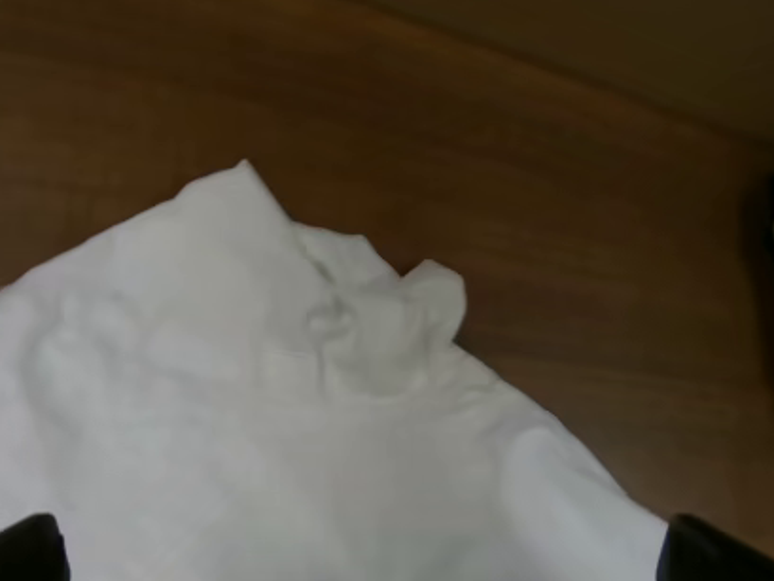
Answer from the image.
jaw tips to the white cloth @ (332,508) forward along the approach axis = 16.6 centimetres.
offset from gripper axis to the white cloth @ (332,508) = 1.8 centimetres to the left and 14.4 centimetres down.
